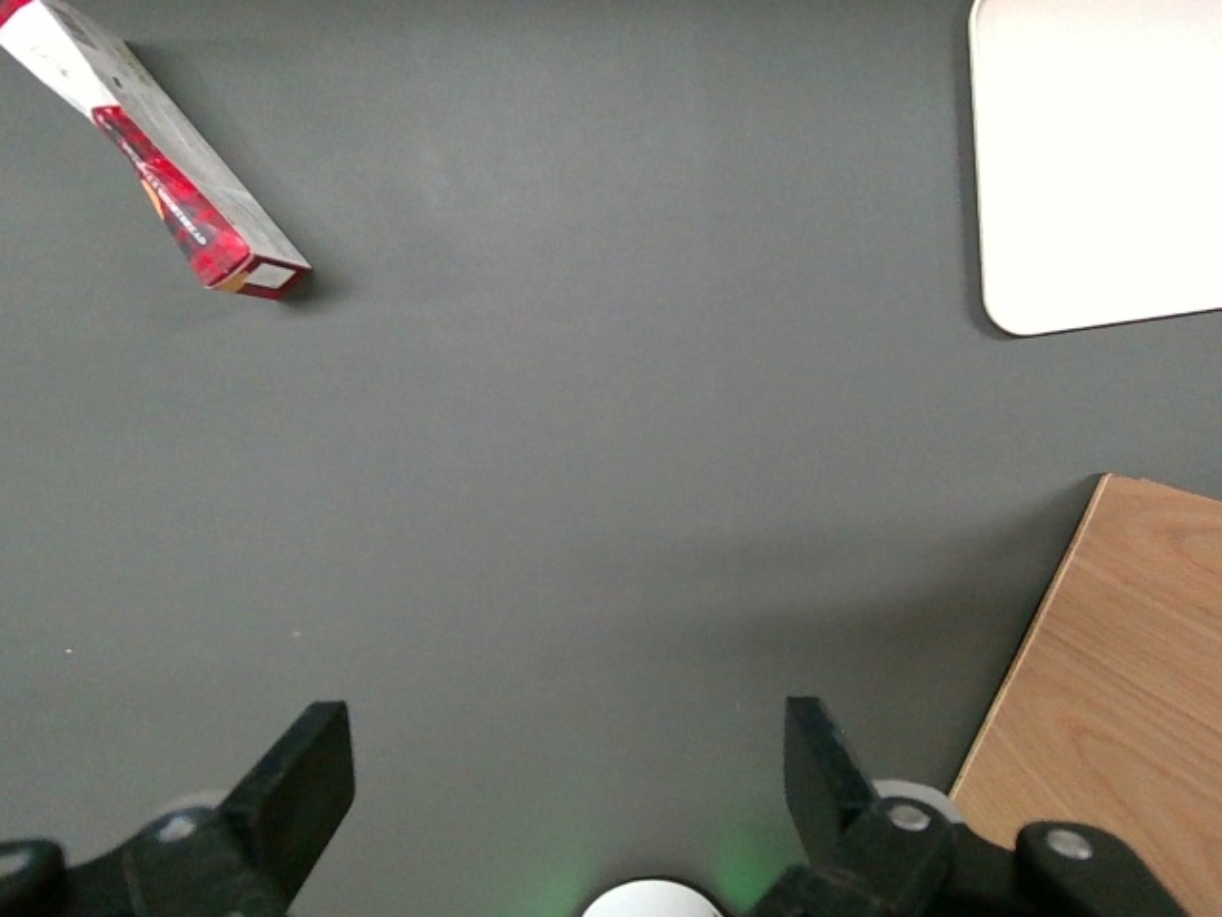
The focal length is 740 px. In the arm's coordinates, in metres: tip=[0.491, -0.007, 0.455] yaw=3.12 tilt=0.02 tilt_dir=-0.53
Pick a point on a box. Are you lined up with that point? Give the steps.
Box: at (239, 253)
Where the gripper would land: (608, 447)
Error right in the image: about -0.242 m
Error up in the image: about 0.144 m
Image right, in the arm's axes = (cos(yaw), sin(yaw)) = (cos(3.12), sin(3.12)) = (-1.000, 0.022)
Image up, in the arm's axes = (-sin(yaw), cos(yaw)) = (-0.022, -1.000)
Move = error right * image right + error up * image up = -0.242 * (-1.000, 0.022) + 0.144 * (-0.022, -1.000) = (0.239, -0.149) m
Target = tip + move = (0.491, -0.007) + (0.239, -0.149) = (0.730, -0.156) m
Distance to move = sqrt(0.239^2 + (-0.149)^2) = 0.282 m
Lined up (within 0.02 m)? 0.282 >= 0.02, so no
